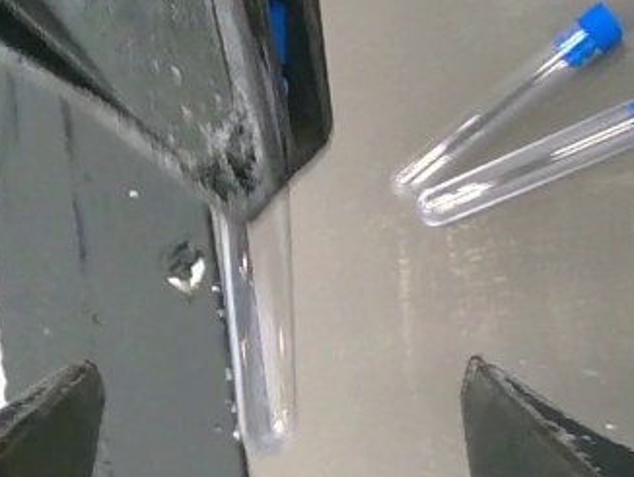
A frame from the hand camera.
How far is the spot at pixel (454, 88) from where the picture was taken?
Close to 0.257 meters.
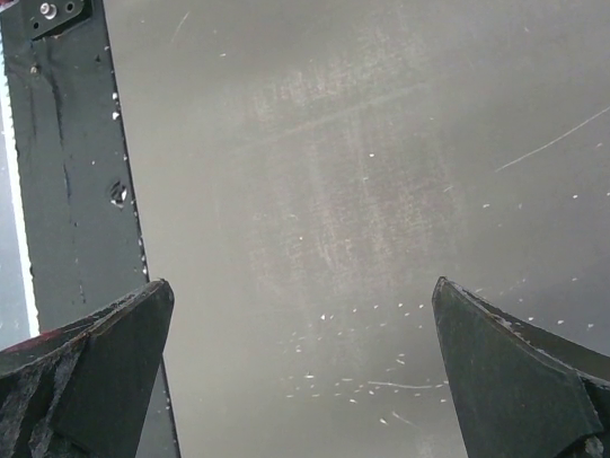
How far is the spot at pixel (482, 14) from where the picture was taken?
Close to 0.272 meters.
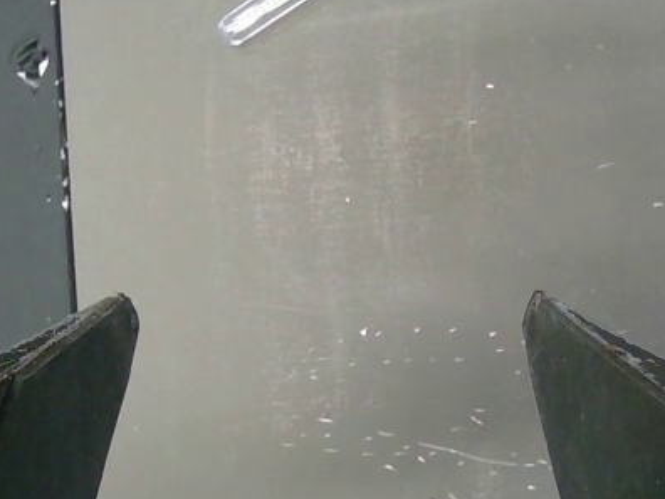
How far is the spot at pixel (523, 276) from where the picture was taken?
Close to 0.258 meters.
